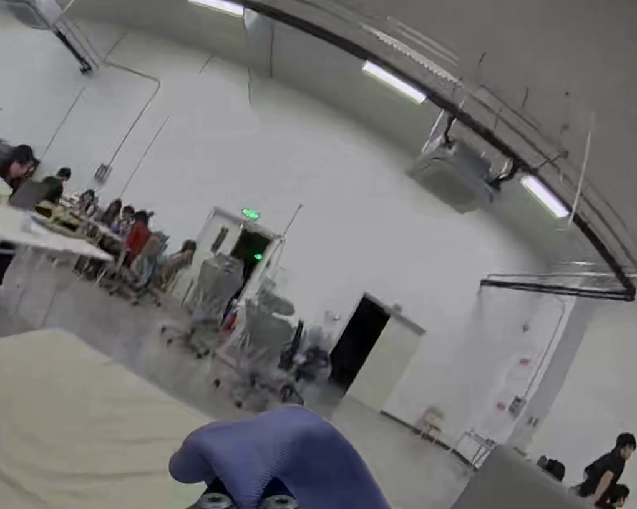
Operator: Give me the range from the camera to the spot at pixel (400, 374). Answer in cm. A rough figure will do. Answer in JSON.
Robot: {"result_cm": 743}
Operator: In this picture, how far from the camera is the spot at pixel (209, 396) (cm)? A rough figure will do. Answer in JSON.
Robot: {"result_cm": 283}
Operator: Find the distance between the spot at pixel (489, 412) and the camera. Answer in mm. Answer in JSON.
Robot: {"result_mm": 7320}
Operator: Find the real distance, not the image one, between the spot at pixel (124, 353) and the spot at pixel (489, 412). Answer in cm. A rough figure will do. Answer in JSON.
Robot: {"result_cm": 796}
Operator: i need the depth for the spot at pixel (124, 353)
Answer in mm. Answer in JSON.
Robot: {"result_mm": 2623}
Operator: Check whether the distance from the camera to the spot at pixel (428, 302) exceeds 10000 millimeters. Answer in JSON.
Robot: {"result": false}
